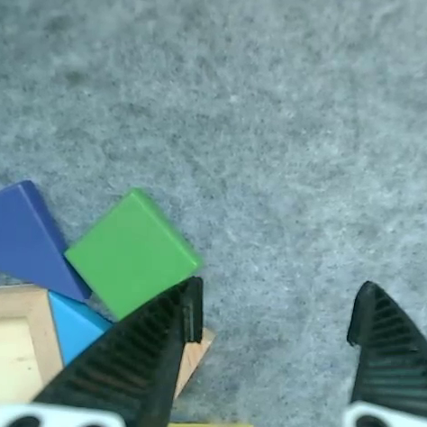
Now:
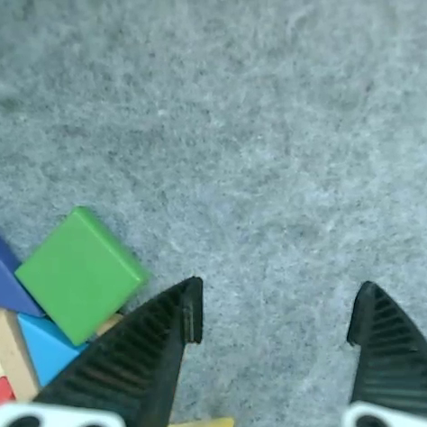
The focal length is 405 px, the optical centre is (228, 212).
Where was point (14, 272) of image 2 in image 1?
[64, 252]
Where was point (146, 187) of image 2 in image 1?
[207, 174]
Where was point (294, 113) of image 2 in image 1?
[367, 109]
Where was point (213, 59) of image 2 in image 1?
[290, 49]
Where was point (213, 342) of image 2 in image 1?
[258, 336]
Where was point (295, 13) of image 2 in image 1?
[381, 8]
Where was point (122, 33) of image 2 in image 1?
[199, 14]
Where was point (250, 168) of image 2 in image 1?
[316, 163]
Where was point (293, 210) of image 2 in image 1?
[354, 208]
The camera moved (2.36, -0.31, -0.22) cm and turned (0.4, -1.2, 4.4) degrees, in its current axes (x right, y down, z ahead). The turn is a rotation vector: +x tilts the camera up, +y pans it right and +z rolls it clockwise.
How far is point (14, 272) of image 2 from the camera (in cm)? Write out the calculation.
Match in image 1: (64, 252)
Lens distortion: small
With the camera's turn undone = (64, 252) rotated by (-0.4, 1.2, -4.4) degrees = (77, 267)
Shift in x = 77 - 14 = 63 px
Pixels from centre = 77 - 228 = -151 px
Depth = (focal length * move right - pixels from centre * move ahead) / shift = (405 * 2.36 - (-151) * (-0.22)) / 63 = (955.8 - 33.22) / 63 = 922.58 / 63 = 14.6 cm
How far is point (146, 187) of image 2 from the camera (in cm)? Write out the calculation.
Match in image 1: (207, 174)
Lens distortion: small
With the camera's turn undone = (207, 174) rotated by (-0.4, 1.2, -4.4) degrees = (213, 178)
Shift in x = 213 - 146 = 67 px
Pixels from centre = 213 - 228 = -15 px
Depth = (focal length * move right - pixels from centre * move ahead) / shift = (405 * 2.36 - (-15) * (-0.22)) / 67 = (955.8 - 3.3) / 67 = 952.5 / 67 = 14.2 cm
